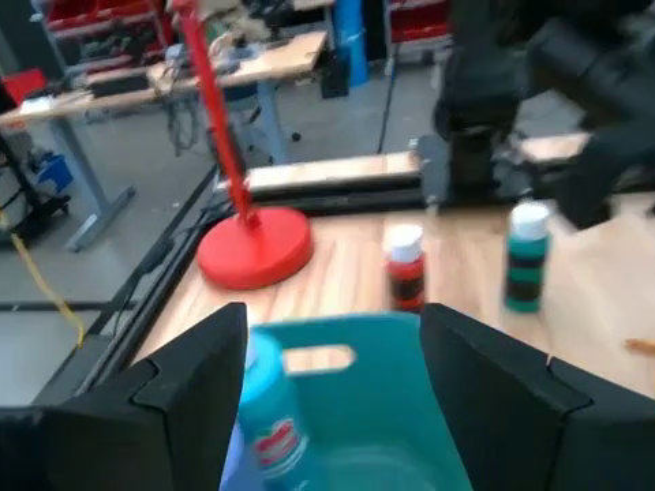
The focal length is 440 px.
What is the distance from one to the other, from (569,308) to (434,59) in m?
3.980

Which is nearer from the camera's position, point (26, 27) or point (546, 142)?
point (546, 142)

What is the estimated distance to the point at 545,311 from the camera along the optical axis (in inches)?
16.10

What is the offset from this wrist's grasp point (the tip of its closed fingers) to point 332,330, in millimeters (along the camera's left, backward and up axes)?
(0, -162, -32)

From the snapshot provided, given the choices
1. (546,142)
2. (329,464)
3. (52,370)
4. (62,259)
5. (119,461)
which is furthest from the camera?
(62,259)

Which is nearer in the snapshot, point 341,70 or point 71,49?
point 341,70

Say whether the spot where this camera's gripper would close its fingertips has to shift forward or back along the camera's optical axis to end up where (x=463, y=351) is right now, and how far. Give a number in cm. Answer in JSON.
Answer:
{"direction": "back", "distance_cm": 2.4}

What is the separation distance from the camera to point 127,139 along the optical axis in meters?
3.887

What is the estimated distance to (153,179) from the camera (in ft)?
9.995

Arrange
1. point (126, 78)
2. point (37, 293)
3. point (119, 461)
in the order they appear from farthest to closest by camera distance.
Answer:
point (37, 293) > point (126, 78) > point (119, 461)

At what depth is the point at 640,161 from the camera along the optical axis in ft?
0.705

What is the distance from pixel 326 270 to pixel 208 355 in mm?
434

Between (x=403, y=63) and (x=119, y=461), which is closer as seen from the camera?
(x=119, y=461)

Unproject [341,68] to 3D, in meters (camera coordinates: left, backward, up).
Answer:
(-0.062, -2.089, 0.830)

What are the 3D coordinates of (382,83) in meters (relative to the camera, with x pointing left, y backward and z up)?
(-0.475, -3.929, 1.420)

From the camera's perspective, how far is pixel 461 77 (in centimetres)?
48.1

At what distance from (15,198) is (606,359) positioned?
296.1cm

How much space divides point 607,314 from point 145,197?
2.858 metres

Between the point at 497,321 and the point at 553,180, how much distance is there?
0.237 metres

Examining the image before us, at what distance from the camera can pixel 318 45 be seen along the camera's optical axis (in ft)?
6.632

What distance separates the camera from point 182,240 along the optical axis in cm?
58.6

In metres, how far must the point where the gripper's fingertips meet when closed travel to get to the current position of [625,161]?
0.181

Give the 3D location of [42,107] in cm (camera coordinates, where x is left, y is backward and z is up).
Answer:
(131.3, -193.9, 63.9)

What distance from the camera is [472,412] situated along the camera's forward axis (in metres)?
0.084

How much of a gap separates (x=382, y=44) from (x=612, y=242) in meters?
3.829

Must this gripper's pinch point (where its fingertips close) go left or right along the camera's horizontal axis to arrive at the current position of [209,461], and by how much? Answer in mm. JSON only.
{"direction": "left", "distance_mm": 23}

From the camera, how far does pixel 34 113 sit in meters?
1.897
